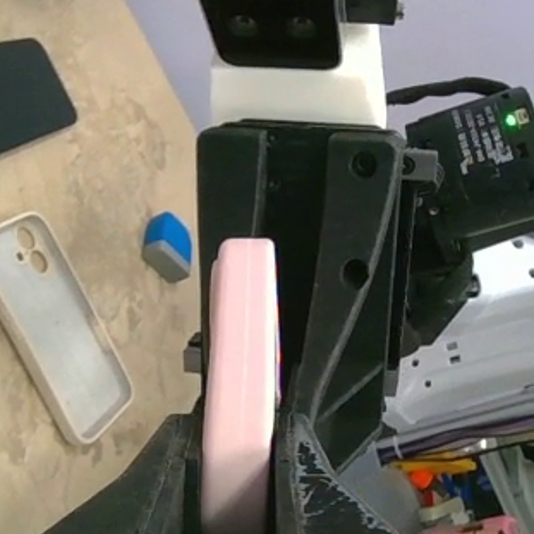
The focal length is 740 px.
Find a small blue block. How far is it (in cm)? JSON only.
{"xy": [165, 236], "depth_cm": 62.7}
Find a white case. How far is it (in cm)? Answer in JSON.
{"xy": [19, 265], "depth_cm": 48.0}
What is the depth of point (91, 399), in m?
0.505
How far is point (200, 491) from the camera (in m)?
0.098
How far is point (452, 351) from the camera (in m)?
0.536
